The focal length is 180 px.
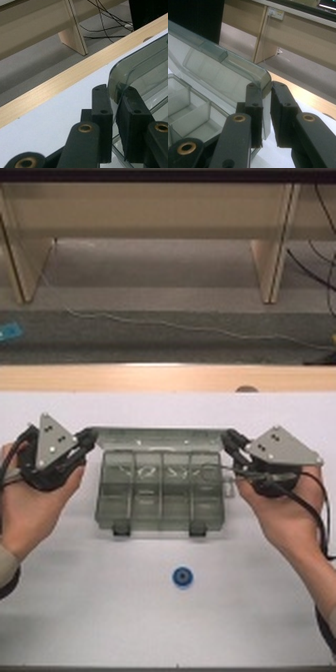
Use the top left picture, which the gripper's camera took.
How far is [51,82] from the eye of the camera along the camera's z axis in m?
0.421

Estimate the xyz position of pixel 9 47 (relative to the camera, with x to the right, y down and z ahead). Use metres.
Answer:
(-0.577, -0.282, 1.458)

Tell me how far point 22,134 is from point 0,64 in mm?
2121

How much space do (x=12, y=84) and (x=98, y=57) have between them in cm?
148.0

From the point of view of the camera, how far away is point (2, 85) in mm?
1782

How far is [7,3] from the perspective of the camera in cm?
131.1

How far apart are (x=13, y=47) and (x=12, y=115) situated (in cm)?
122.6

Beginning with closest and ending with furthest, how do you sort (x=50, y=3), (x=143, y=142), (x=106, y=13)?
(x=143, y=142), (x=50, y=3), (x=106, y=13)

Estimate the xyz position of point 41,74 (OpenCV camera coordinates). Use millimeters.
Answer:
(-394, -90, 1750)

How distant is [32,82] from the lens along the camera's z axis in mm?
1691

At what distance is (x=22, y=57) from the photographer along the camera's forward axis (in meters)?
2.180

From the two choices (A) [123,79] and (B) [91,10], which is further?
(B) [91,10]

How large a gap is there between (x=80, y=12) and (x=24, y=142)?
1497mm

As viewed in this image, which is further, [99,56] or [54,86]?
[99,56]

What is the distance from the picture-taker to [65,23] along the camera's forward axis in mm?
1594

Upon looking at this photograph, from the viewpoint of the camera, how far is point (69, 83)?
1.307 feet

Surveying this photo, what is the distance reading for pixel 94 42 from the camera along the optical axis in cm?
192.9

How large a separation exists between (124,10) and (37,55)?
128.6 cm

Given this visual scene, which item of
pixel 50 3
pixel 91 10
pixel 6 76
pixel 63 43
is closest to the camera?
pixel 50 3

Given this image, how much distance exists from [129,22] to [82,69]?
5.945ft

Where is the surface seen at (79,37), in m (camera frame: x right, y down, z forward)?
(-0.039, -0.428, 1.693)

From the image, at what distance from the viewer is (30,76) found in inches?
69.87

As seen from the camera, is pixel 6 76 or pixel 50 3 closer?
pixel 50 3
